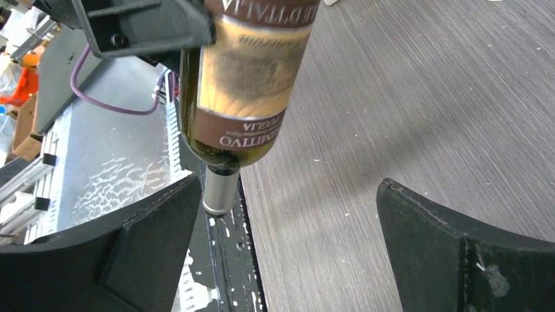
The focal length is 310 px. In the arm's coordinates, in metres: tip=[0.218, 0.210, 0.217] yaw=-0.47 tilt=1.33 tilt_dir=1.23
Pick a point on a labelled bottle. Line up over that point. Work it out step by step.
Labelled bottle: at (239, 73)
Spot straight below the gripper: (378, 236)
Offset right in the picture: about -0.018 m
Offset up in the picture: about 0.058 m
Picture right, in the arm's axes = (cos(yaw), sin(yaw)) = (cos(-0.47), sin(-0.47)) = (0.892, -0.453)
Picture up, in the arm's axes = (-sin(yaw), cos(yaw)) = (0.453, 0.892)
Move = offset right * picture right + offset up * picture up = -0.018 * (0.892, -0.453) + 0.058 * (0.453, 0.892) = (0.010, 0.060) m
Target = tip + move = (0.218, 0.210) + (0.010, 0.060) = (0.228, 0.270) m
Distance to move = sqrt(0.010^2 + 0.060^2) = 0.061 m
Lined up to begin with (within 0.02 m)? 0.061 >= 0.02, so no
